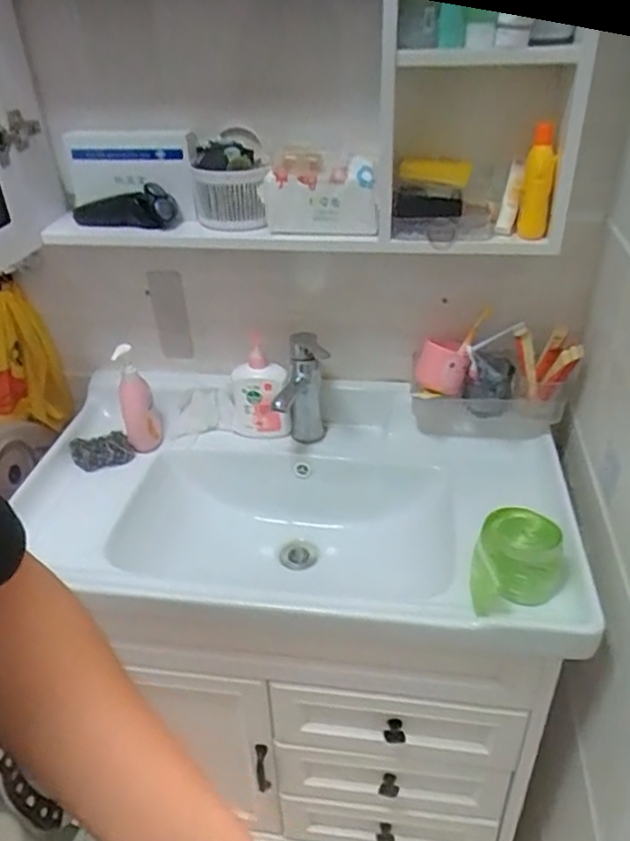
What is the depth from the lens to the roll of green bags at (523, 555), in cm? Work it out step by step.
Edges: (517, 507), (517, 605)
Actual size across the line of sight ≈ 12.3 cm
Apparent size = 605 - 507 = 98 px
Focal length ≈ 650 px
Distance = focal length * actual size / apparent size = 650 * 12.3 / 98 = 81.6 cm
